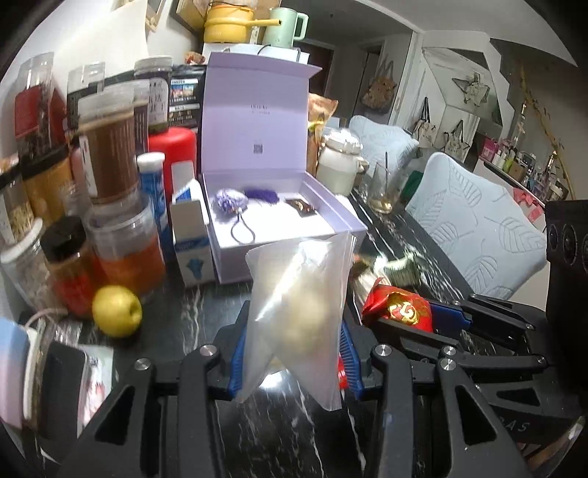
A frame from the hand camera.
pixel column 123, row 109 depth value	12.3 centimetres
far object pixel column 217, row 93 vs pixel column 239, row 250	pixel column 217, row 93
pixel column 355, row 296 distance from viewpoint	27.3 centimetres
how much farther pixel column 298, row 154 is than pixel column 241, row 289	17.9 centimetres
